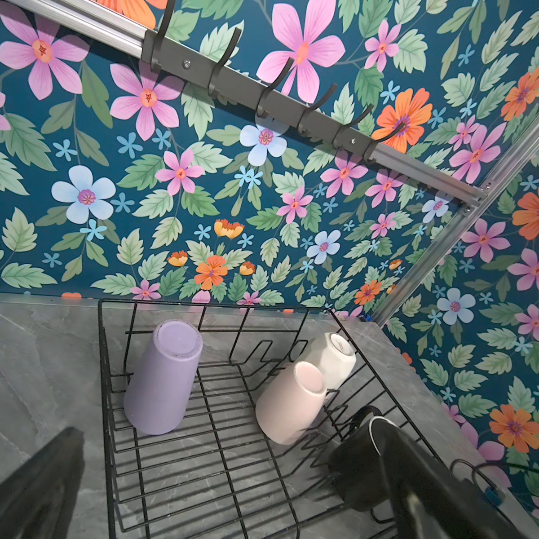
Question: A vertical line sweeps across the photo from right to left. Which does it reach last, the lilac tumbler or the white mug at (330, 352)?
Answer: the lilac tumbler

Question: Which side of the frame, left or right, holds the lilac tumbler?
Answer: left

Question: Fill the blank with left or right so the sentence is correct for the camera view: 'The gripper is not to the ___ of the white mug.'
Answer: right

